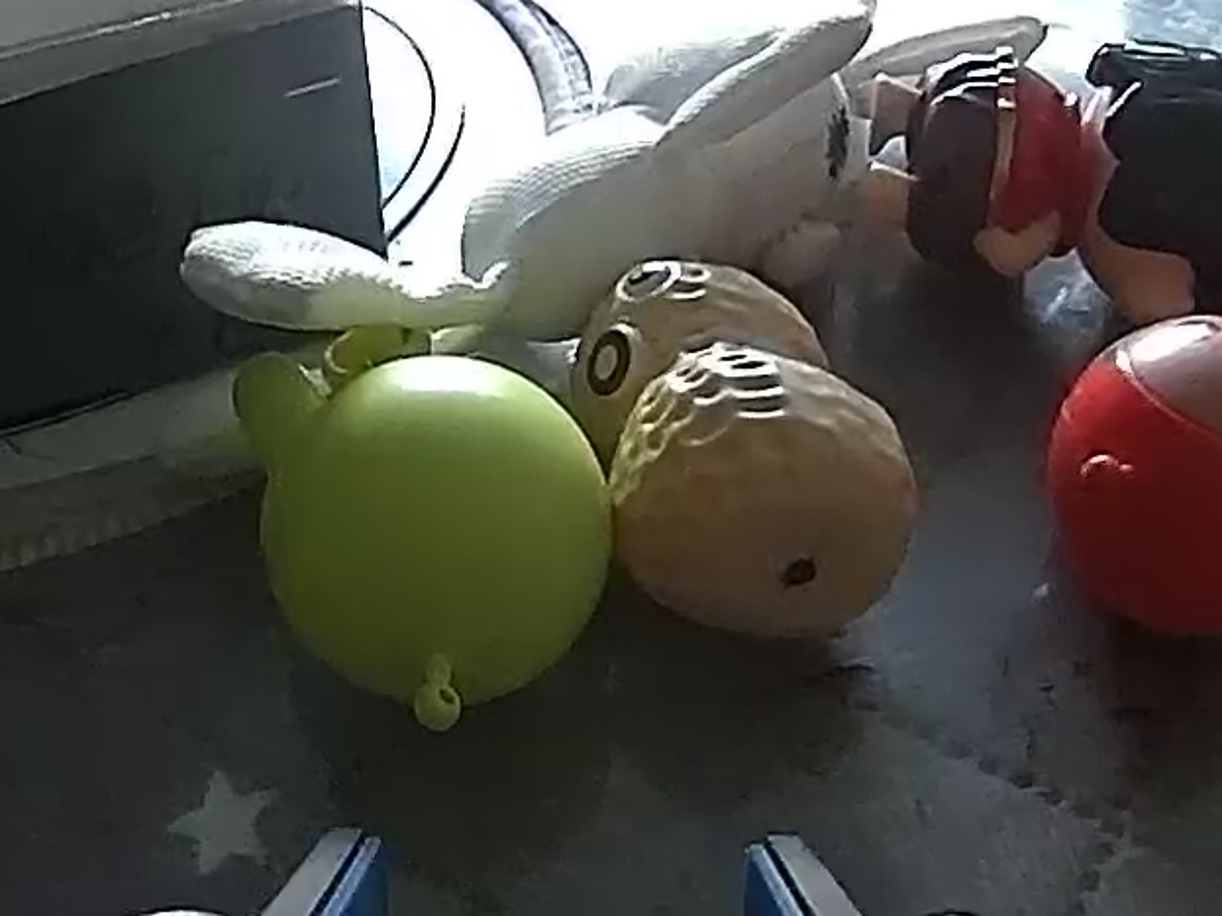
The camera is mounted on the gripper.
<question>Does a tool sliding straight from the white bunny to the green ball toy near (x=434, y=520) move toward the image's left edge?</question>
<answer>Yes</answer>
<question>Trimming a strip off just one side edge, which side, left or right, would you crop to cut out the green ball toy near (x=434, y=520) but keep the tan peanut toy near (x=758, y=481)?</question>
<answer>Left</answer>
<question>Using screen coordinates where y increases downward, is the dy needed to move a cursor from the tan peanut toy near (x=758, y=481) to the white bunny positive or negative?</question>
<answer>Negative</answer>
